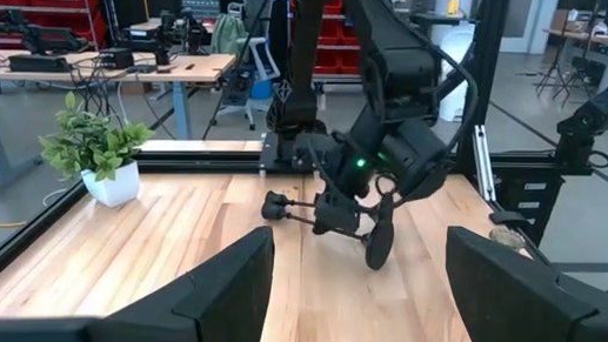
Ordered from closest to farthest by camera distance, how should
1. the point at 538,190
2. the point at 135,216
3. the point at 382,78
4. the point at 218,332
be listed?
the point at 218,332, the point at 382,78, the point at 135,216, the point at 538,190

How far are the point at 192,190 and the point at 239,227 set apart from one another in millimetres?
157

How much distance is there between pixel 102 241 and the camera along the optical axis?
57.4 cm

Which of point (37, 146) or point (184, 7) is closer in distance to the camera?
point (37, 146)

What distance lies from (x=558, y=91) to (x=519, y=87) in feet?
1.63

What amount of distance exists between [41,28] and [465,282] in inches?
106.35

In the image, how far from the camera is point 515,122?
3.77m

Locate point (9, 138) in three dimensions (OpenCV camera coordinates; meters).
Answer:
(-2.296, -0.256, 3.112)

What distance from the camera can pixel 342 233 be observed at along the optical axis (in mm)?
533

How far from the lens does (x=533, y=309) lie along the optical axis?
0.07 meters

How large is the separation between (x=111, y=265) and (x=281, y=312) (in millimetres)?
250

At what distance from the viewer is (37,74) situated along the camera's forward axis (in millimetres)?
1958

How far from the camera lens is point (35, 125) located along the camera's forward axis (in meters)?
3.40

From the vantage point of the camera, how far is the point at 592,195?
2.46m

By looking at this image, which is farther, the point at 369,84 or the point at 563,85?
the point at 563,85

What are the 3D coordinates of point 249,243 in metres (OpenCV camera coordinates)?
(-0.013, 0.018, 0.093)

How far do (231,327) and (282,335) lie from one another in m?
0.37

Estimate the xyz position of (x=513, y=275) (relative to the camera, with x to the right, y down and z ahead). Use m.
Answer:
(0.041, 0.021, 0.072)

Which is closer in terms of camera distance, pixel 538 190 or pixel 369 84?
pixel 369 84

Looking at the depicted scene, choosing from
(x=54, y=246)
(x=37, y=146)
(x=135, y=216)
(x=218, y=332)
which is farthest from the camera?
(x=37, y=146)

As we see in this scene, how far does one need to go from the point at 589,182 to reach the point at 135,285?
312.9 cm

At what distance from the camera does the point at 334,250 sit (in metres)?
0.55

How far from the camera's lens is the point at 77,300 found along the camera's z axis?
1.526 feet
